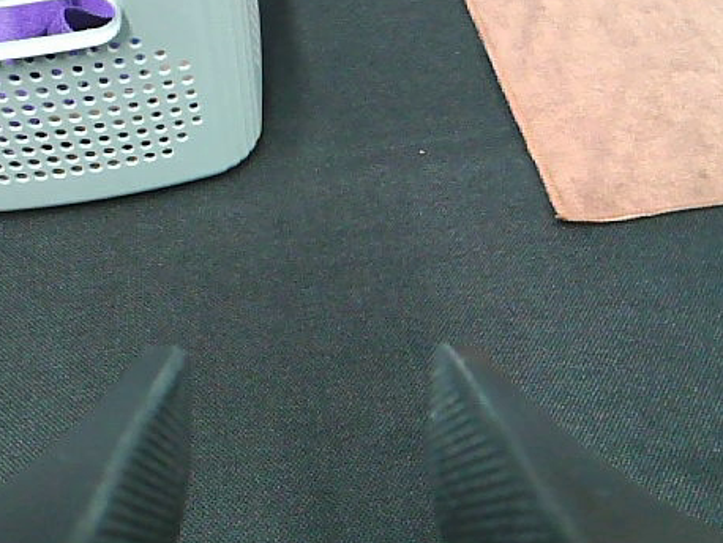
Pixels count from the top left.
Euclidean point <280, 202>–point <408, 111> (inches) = 4
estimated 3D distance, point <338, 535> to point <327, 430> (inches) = 2
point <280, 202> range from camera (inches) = 18
